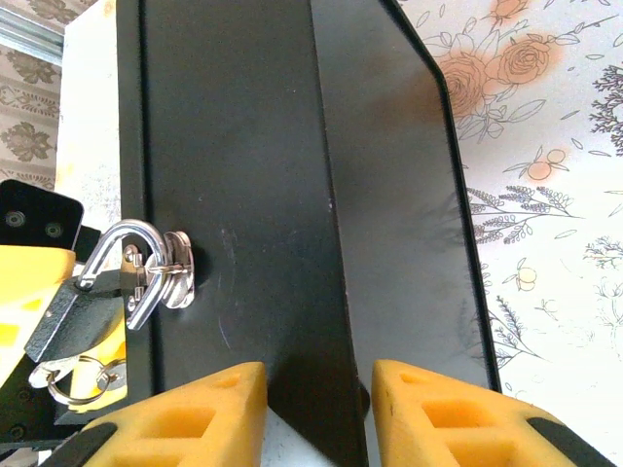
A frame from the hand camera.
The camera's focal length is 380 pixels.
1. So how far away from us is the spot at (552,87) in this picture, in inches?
I'd estimate 8.5 in.
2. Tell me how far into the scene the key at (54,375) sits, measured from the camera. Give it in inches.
Roughly 6.4 in from the viewpoint.
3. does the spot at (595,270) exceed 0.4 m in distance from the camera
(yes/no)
no
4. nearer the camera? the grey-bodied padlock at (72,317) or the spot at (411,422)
The spot at (411,422) sits closer.
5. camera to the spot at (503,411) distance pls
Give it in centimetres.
Roughly 6.5 cm.
